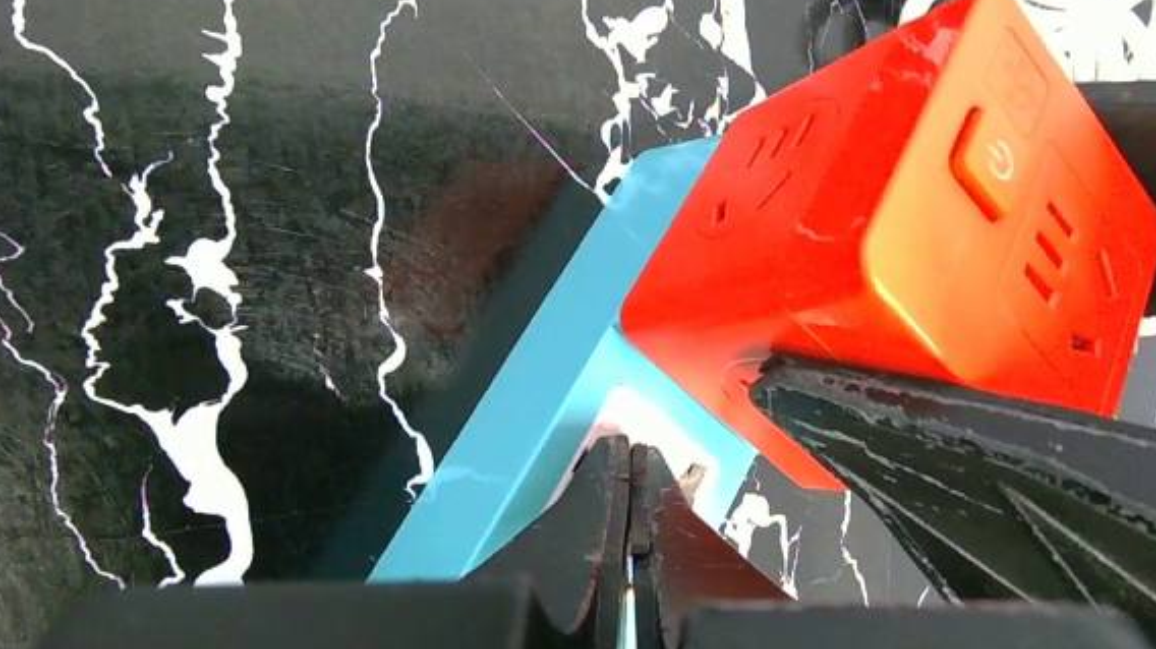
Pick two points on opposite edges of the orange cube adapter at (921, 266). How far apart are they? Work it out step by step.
Physical size ~ 8.2 cm
Endpoints: (691, 392), (1119, 158)
Size in the image = sqrt((1119 - 691)**2 + (392 - 158)**2) = 488 px
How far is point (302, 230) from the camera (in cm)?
14.5
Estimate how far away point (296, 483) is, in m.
0.146
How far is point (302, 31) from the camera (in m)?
0.143
